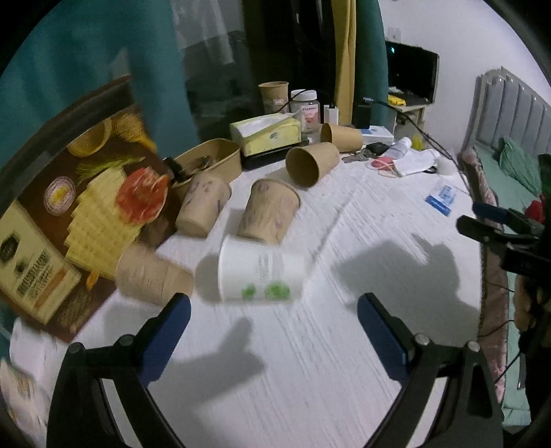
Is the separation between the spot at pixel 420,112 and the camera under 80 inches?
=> Yes.
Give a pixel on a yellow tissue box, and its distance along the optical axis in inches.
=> 267,133, 14.7 inches
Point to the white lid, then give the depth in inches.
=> 304,94, 17.5 inches
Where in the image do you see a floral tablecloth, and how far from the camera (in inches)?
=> I can't see the floral tablecloth here.
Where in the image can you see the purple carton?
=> I don't see the purple carton anywhere in the frame.
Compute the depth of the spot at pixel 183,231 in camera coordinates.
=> I'd say 12.1 inches.
